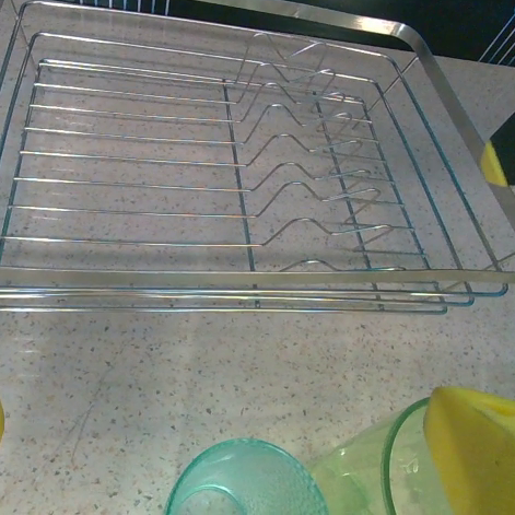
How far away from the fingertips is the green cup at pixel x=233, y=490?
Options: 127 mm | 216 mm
216 mm
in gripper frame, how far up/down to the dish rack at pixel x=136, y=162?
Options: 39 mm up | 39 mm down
39 mm down
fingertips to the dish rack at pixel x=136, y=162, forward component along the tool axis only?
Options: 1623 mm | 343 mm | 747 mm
343 mm
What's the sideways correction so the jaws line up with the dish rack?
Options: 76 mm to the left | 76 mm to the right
76 mm to the left
